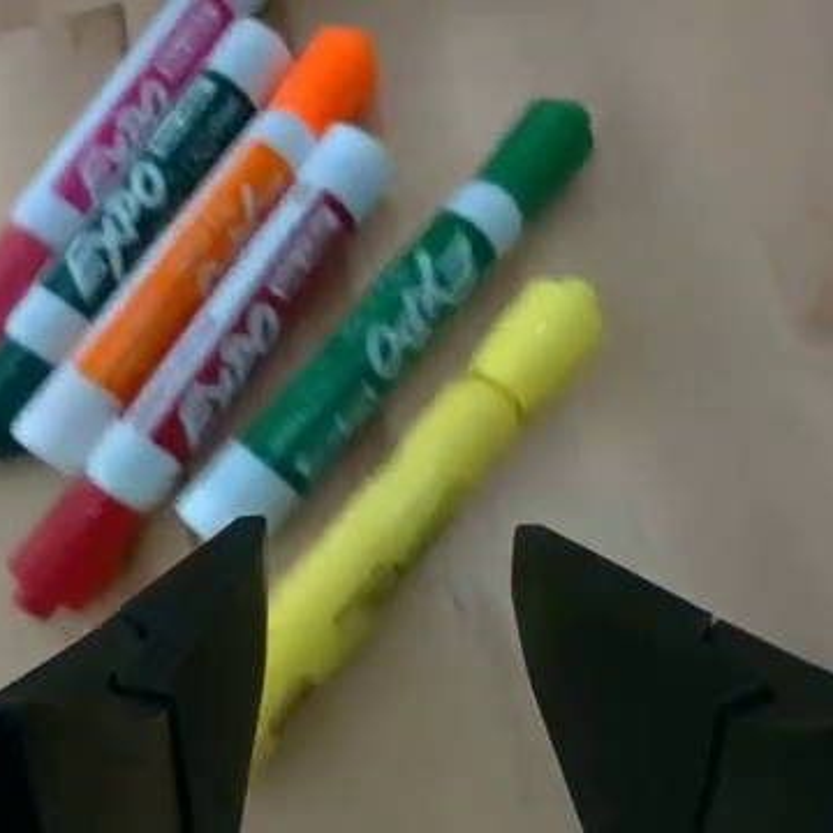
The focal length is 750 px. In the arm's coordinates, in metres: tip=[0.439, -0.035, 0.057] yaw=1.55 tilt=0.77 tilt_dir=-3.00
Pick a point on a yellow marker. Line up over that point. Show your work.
Yellow marker: pixel (406, 510)
Where the gripper would land: (415, 603)
Gap right in the image ≈ 0.000 m
Gap up in the image ≈ 0.014 m
Image right, in the arm's axes = (cos(yaw), sin(yaw)) = (cos(1.55), sin(1.55)) = (0.021, 1.000)
Image up, in the arm's axes = (-sin(yaw), cos(yaw)) = (-1.000, 0.021)
Move = gap right × image right + gap up × image up = 0.000 × (0.021, 1.000) + 0.014 × (-1.000, 0.021) = (-0.014, 0.000) m
New position = tip + move = (0.439, -0.035) + (-0.014, 0.000) = (0.425, -0.035) m
Distance to move = √((-0.014)² + 0.000²) = 0.014 m
Already lined up (within 0.02 m)? 0.014 < 0.02, so yes
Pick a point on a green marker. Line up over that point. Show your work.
Green marker: pixel (394, 313)
Where the gripper would land: (415, 603)
Gap right in the image ≈ -0.001 m
Gap up in the image ≈ 0.053 m
Image right, in the arm's axes = (cos(yaw), sin(yaw)) = (cos(1.55), sin(1.55)) = (0.021, 1.000)
Image up, in the arm's axes = (-sin(yaw), cos(yaw)) = (-1.000, 0.021)
Move = gap right × image right + gap up × image up = -0.001 × (0.021, 1.000) + 0.053 × (-1.000, 0.021) = (-0.053, 0.000) m
New position = tip + move = (0.439, -0.035) + (-0.053, 0.000) = (0.386, -0.035) m
Distance to move = √((-0.053)² + 0.000²) = 0.053 m
Already lined up (within 0.02 m)? 0.053 ≥ 0.02, so no
